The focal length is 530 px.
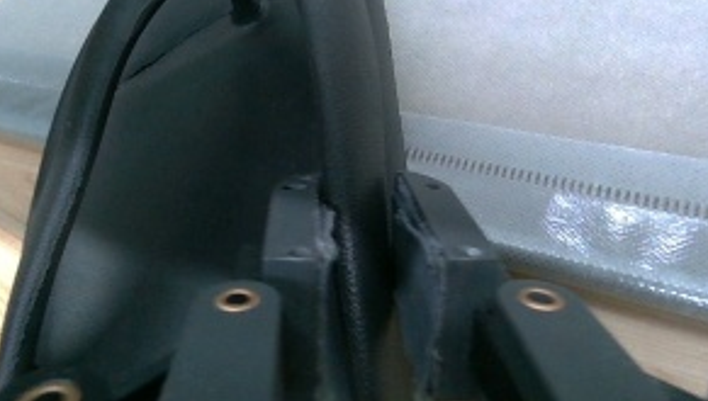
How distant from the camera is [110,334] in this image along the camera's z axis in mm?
132

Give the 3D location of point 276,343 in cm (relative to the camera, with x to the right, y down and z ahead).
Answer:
(-0.9, 1.7, 6.3)

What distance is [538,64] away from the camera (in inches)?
6.86

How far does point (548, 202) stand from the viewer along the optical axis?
0.491ft

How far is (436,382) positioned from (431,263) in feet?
0.06

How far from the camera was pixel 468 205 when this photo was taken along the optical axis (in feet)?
0.51

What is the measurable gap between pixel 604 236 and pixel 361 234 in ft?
0.26

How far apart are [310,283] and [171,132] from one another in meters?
0.11

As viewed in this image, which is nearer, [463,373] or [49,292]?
[463,373]

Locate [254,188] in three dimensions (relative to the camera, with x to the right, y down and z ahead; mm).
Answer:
(-29, -3, 149)

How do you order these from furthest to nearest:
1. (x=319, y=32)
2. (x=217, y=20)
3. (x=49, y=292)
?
(x=217, y=20), (x=49, y=292), (x=319, y=32)

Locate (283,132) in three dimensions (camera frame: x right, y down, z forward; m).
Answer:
(-0.021, -0.020, 0.156)

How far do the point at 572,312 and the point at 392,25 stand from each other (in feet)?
0.49

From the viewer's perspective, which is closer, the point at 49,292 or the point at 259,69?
the point at 49,292

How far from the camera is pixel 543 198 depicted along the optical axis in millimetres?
150

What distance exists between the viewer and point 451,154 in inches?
6.43

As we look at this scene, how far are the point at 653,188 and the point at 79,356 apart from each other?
155mm

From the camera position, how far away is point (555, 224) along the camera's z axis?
14.6 centimetres

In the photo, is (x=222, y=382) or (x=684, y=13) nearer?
(x=222, y=382)

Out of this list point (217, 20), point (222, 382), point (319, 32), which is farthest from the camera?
point (217, 20)

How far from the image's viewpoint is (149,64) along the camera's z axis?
6.99 inches

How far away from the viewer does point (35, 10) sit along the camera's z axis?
0.825ft

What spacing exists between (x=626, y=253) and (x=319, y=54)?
0.301ft
